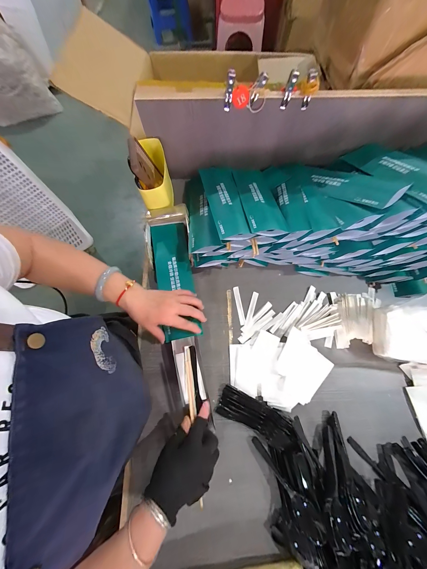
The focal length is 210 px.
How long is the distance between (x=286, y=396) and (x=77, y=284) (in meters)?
0.434

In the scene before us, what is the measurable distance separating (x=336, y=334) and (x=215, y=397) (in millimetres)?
291

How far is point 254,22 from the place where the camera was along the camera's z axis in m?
1.197

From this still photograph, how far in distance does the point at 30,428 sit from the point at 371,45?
80.7cm

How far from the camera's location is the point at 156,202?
0.478 metres

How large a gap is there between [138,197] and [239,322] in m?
1.336

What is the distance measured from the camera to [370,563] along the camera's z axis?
33.0 cm

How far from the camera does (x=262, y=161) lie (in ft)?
1.742

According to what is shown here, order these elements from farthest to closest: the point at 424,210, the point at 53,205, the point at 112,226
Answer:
the point at 112,226 > the point at 53,205 > the point at 424,210

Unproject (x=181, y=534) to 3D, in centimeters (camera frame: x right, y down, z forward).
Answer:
(-5.4, 42.8, 35.3)

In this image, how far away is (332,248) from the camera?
0.414 m

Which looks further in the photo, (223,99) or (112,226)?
(112,226)

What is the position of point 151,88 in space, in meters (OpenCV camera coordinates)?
(-0.167, -0.533, 0.560)

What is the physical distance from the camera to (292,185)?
49.1 cm

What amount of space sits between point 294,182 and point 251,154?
0.425ft

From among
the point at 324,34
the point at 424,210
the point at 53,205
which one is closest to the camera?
the point at 424,210

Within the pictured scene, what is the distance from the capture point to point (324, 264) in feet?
1.557

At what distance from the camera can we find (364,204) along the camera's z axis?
38.2cm

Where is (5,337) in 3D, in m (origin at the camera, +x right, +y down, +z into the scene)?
(-0.194, 0.050, 0.193)

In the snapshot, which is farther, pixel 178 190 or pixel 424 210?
pixel 178 190

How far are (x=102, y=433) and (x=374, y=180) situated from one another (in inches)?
23.92

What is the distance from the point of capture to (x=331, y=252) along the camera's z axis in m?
0.426
